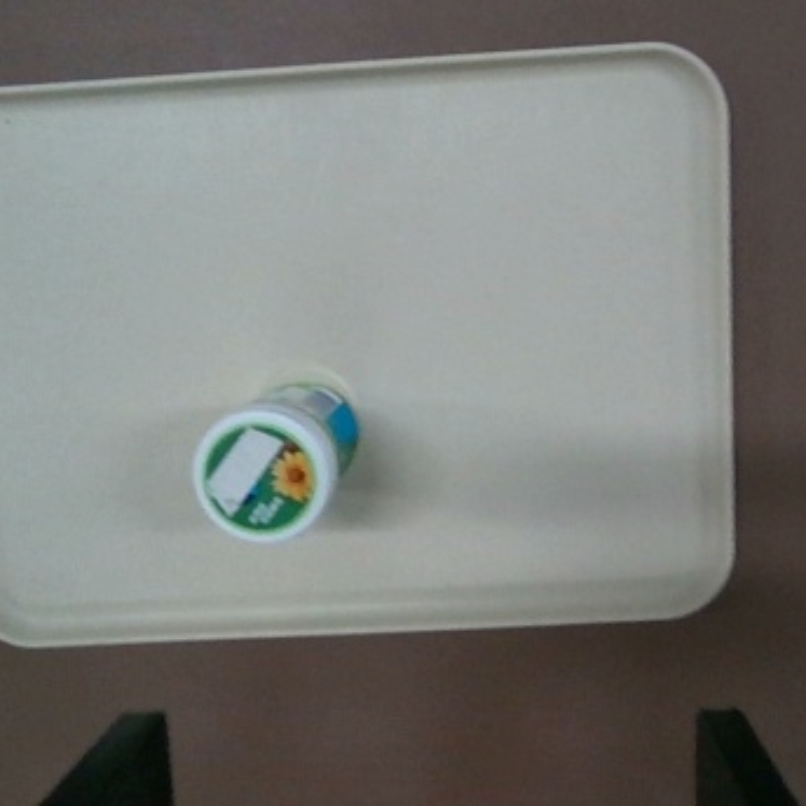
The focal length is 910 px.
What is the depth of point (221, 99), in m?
0.409
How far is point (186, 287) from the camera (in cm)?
42.6
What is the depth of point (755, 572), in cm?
44.9
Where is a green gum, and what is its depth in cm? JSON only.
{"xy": [282, 467], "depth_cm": 35.4}
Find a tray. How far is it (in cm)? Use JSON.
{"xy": [507, 240], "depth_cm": 41.9}
